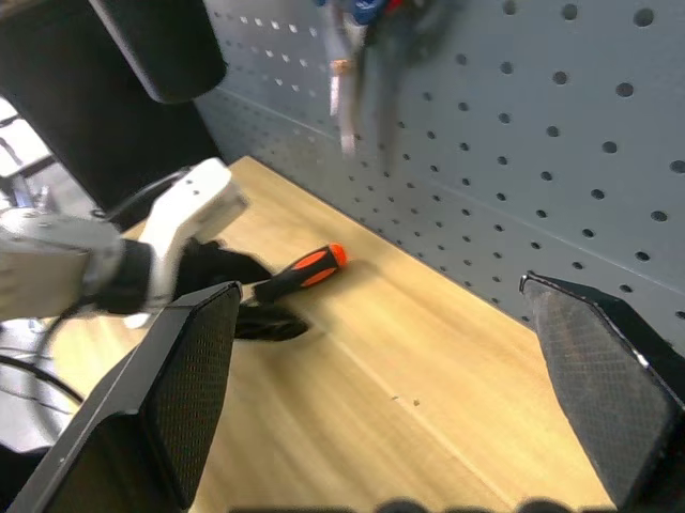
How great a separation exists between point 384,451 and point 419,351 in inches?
2.95

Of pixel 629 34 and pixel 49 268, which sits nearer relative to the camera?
pixel 629 34

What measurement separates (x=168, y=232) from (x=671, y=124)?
256 mm

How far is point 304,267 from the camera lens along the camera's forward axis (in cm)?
35.8

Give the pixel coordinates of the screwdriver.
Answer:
(311, 268)

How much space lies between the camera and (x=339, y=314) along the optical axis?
0.348m

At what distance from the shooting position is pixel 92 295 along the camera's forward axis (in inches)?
9.66

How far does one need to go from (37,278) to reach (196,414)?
7.75 inches

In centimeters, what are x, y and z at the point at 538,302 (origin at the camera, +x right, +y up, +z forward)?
(4.7, -1.1, 9.8)

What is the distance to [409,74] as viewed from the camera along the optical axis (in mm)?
243

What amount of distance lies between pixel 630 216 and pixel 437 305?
16.2cm

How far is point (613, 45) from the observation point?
0.503ft

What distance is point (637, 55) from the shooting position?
150 millimetres

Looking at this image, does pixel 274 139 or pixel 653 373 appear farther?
pixel 274 139

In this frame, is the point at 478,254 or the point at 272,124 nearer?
the point at 478,254

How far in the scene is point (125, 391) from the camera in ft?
0.209

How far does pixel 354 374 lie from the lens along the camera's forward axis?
308mm

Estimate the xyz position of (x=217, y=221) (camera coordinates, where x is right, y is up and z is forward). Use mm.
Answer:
(-77, 22, 274)
